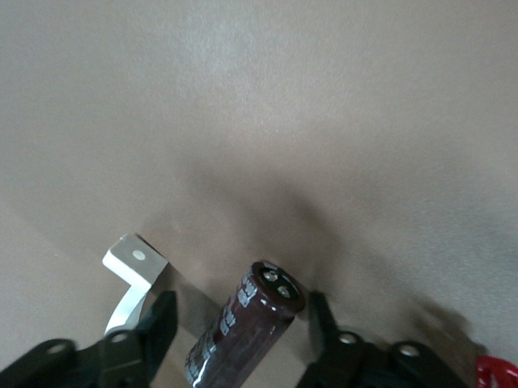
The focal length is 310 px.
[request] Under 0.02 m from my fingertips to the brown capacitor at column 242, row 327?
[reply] No
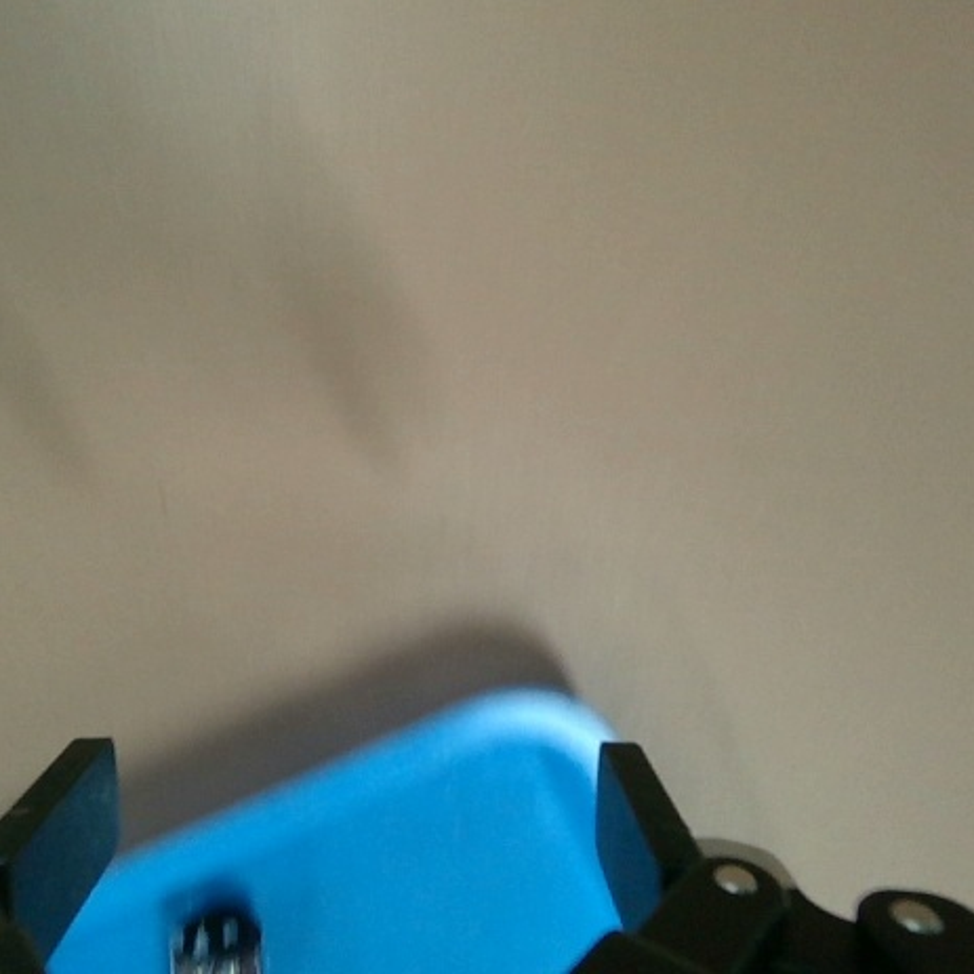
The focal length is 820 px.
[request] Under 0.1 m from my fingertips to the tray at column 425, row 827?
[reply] No
